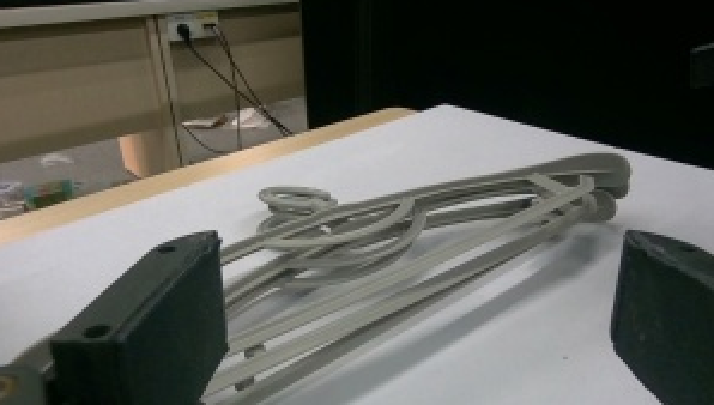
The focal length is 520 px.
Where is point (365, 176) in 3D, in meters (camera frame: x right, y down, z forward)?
(0.009, -0.026, 0.534)

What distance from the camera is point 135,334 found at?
0.215ft

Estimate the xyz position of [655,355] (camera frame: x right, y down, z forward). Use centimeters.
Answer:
(5.1, 2.6, 8.5)

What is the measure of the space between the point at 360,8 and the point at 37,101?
95.7 centimetres

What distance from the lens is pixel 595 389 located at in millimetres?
267

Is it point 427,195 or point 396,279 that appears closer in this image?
point 396,279

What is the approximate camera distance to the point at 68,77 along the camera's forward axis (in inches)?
60.39

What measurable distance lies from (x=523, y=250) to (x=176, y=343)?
0.972 ft

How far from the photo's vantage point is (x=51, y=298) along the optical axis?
36.6 cm

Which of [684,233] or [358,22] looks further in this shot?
[358,22]

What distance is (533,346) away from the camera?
0.981 feet

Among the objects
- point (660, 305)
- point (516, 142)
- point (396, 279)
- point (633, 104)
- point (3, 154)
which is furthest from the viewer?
point (3, 154)

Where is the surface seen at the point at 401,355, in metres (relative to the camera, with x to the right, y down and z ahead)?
(0.026, 0.089, 0.298)

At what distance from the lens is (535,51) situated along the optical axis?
1.154m

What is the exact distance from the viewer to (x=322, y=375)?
11.30 inches

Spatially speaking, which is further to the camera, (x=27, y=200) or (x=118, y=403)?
(x=27, y=200)

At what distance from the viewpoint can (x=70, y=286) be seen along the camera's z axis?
37.9 cm

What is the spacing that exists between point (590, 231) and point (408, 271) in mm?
193

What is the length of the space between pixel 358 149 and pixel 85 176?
202.1cm

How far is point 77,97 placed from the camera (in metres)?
1.565

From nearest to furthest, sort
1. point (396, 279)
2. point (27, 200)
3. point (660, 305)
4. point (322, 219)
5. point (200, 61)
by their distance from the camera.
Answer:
point (660, 305) < point (396, 279) < point (322, 219) < point (200, 61) < point (27, 200)

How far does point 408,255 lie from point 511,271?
7.7 centimetres

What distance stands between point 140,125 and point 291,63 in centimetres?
57.1
